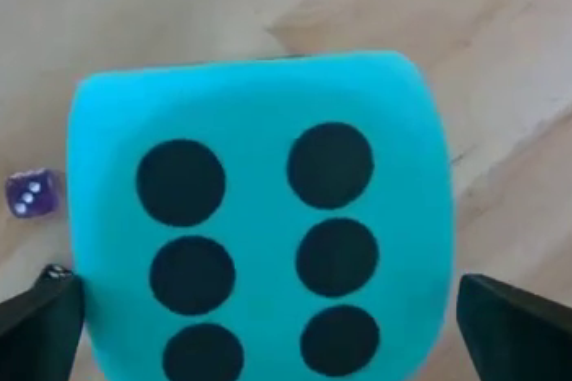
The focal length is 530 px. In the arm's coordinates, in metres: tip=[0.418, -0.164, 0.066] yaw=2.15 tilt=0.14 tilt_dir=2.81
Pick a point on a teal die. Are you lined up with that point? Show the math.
Teal die: pixel (258, 236)
Spot straight below the gripper: (275, 293)
Offset right in the image ≈ -0.003 m
Offset up in the image ≈ 0.012 m
Image right, in the arm's axes = (cos(yaw), sin(yaw)) = (cos(2.15), sin(2.15)) = (-0.547, 0.837)
Image up, in the arm's axes = (-sin(yaw), cos(yaw)) = (-0.837, -0.547)
Move = offset right × image right + offset up × image up = -0.003 × (-0.547, 0.837) + 0.012 × (-0.837, -0.547) = (-0.008, -0.009) m
New position = tip + move = (0.418, -0.164) + (-0.008, -0.009) = (0.410, -0.173) m
Distance to move = √((-0.008)² + (-0.009)²) = 0.012 m
Lined up (within 0.02 m)? 0.012 < 0.02, so yes
